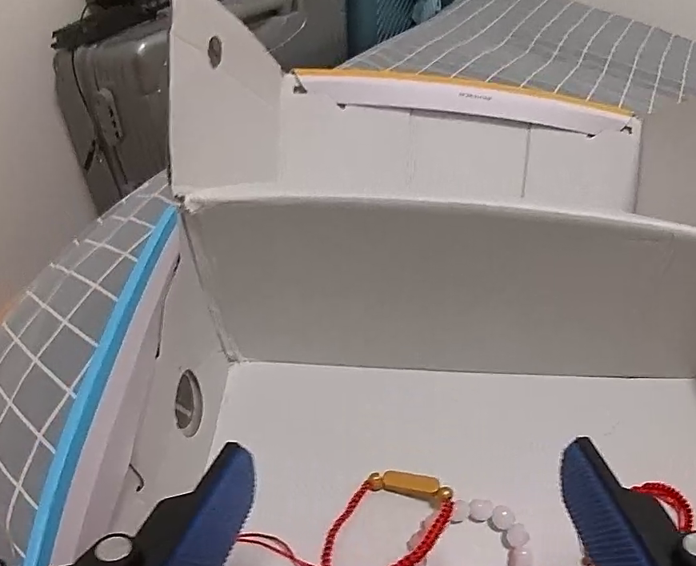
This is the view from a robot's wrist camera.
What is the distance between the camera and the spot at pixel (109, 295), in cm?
Depth: 33.5 cm.
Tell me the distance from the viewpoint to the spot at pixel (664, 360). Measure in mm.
I'd estimate 263 mm.
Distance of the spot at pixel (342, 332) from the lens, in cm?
Depth: 27.2 cm.
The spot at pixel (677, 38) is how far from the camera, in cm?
About 82.6 cm from the camera.
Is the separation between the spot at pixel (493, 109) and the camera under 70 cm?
Yes.
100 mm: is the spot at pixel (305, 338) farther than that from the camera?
Yes.
